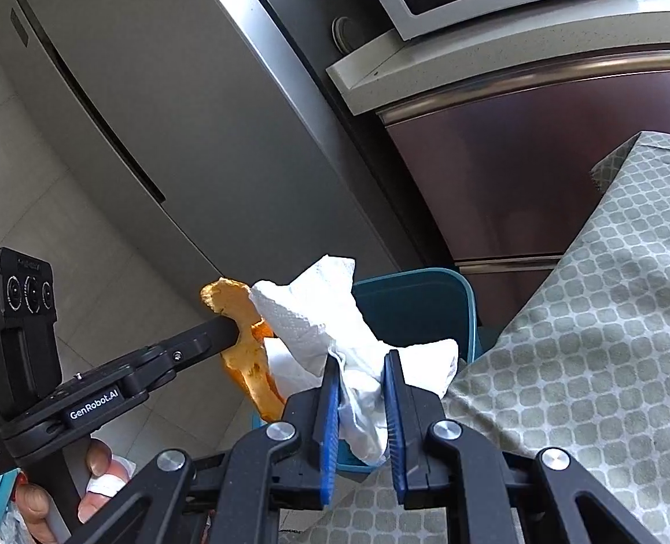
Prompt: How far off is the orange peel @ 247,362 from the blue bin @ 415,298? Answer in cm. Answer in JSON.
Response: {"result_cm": 19.4}

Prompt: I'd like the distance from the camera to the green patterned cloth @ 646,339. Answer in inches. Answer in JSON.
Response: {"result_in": 4.6}

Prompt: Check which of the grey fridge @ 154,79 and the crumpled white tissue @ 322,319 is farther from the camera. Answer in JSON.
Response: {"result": "grey fridge"}

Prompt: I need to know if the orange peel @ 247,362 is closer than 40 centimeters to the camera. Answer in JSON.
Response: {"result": true}

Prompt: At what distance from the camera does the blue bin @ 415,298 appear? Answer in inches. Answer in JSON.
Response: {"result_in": 13.5}

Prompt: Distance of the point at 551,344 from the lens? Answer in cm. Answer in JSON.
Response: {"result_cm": 14.8}

